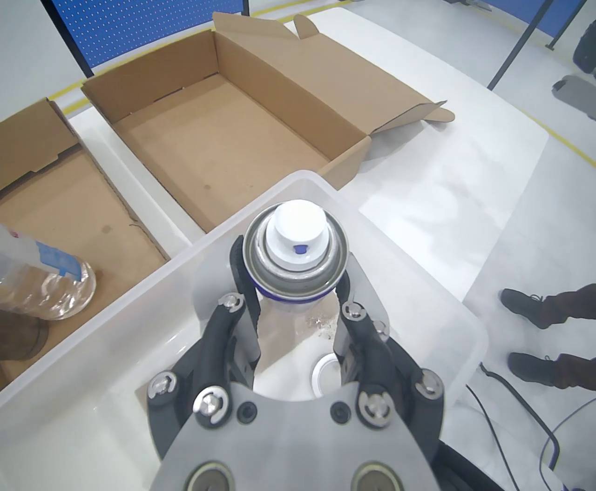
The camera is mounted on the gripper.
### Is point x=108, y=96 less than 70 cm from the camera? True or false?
True

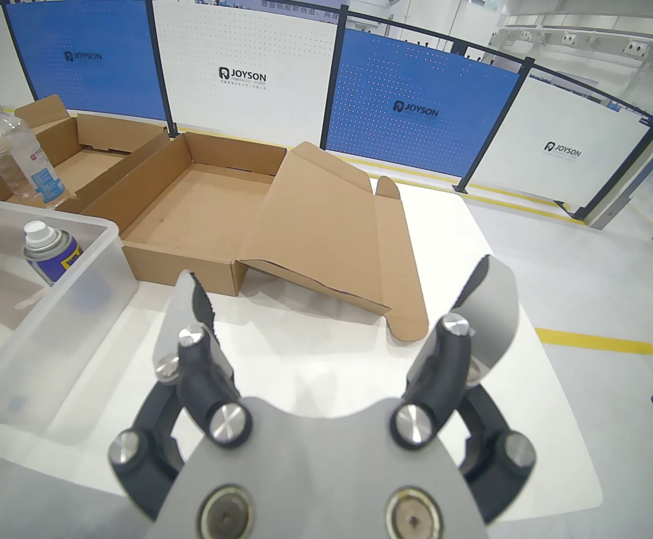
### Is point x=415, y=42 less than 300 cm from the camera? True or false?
True

